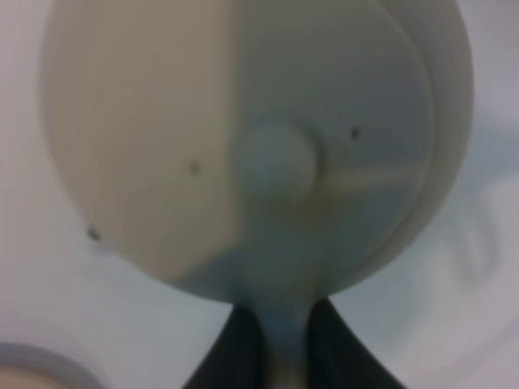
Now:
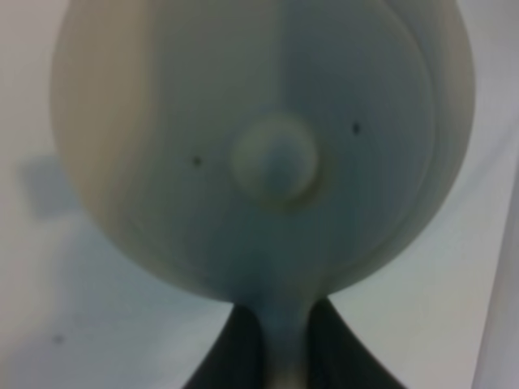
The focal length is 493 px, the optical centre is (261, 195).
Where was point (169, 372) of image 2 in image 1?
out of view
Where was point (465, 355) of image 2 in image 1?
out of view
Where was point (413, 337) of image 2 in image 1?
out of view
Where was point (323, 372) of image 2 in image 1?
on the gripper
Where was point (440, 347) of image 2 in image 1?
out of view
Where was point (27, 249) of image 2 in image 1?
[154, 324]
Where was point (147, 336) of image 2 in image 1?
out of view
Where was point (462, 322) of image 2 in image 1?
out of view
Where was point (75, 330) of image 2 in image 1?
out of view
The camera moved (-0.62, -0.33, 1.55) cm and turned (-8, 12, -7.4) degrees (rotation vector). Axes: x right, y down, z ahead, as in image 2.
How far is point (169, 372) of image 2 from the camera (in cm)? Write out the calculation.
In image 1: out of view, so can't triangulate
Depth ~ 25.2 cm
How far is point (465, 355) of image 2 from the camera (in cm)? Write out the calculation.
In image 1: out of view, so can't triangulate
Depth ~ 41.2 cm
